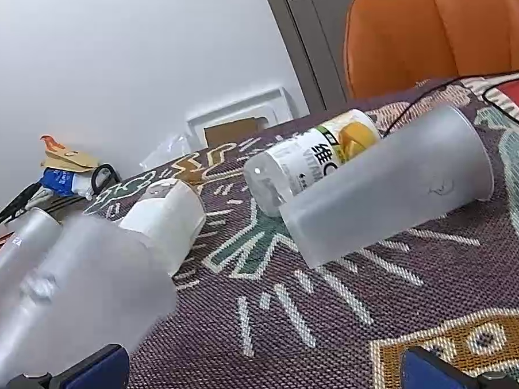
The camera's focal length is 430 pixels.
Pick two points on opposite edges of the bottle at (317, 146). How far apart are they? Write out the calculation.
Actual size ≈ 13.5 cm
Endpoints: (253, 195), (363, 113)
Apparent size = √((363 - 253)² + (195 - 113)²) = 137 px
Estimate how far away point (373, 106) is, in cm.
57.9
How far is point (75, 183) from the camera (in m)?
1.863
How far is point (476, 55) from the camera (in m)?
0.743
